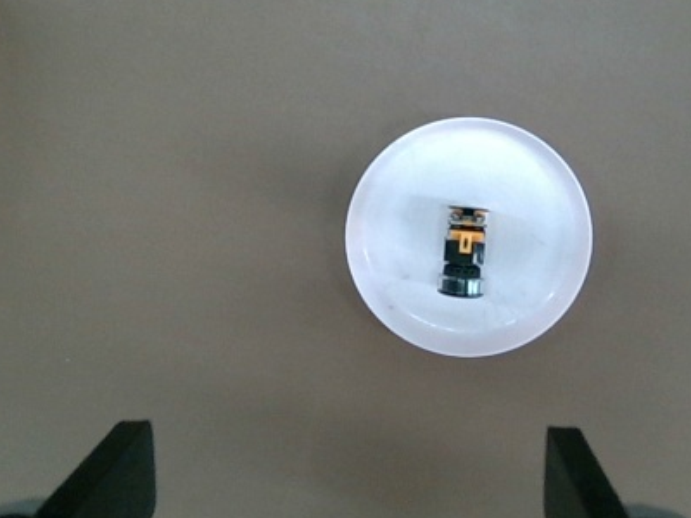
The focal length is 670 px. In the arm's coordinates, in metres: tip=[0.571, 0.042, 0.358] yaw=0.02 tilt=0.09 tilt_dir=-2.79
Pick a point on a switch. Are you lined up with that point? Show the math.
Switch: pixel (465, 249)
Going straight down, the gripper lands at: (419, 210)
Offset right in the image: about 0.035 m
Offset up in the image: about -0.025 m
Image right, in the arm's axes = (cos(yaw), sin(yaw)) = (cos(0.02), sin(0.02)) = (1.000, 0.020)
Image up, in the arm's axes = (-sin(yaw), cos(yaw)) = (-0.020, 1.000)
Move = offset right * image right + offset up * image up = 0.035 * (1.000, 0.020) + (-0.025) * (-0.020, 1.000) = (0.036, -0.024) m
Target = tip + move = (0.571, 0.042) + (0.036, -0.024) = (0.607, 0.018) m
Length of the move = sqrt(0.036^2 + (-0.024)^2) = 0.043 m
Lined up (within 0.02 m)? 0.043 >= 0.02, so no
